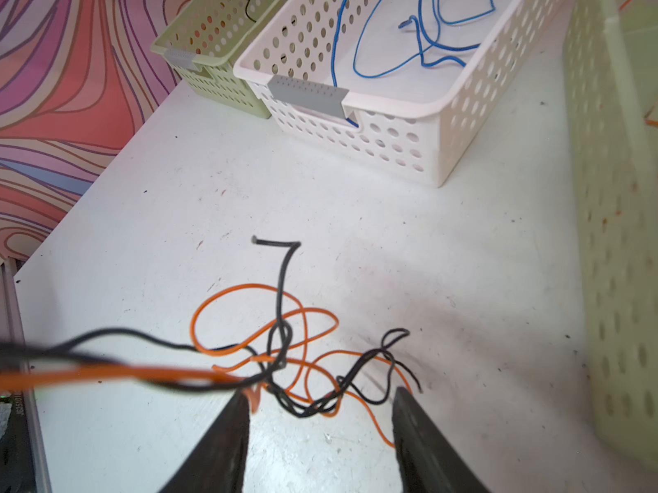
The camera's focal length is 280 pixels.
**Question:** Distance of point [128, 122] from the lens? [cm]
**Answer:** 51.3

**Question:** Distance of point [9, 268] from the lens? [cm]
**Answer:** 44.3

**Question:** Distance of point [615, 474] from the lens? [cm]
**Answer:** 13.2

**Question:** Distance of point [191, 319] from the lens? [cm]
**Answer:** 25.7

